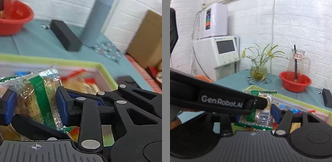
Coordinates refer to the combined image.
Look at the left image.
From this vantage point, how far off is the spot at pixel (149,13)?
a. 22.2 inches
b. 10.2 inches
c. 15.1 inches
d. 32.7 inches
d.
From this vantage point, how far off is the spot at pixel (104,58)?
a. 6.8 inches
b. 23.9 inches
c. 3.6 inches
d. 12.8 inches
b.
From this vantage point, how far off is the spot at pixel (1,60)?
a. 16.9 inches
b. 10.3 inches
b.
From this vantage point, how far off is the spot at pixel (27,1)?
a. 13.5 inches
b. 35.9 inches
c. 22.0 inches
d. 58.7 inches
c.
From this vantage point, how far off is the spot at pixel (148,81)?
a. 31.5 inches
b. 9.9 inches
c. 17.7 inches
a.
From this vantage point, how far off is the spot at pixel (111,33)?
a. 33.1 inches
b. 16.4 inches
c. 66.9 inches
a.
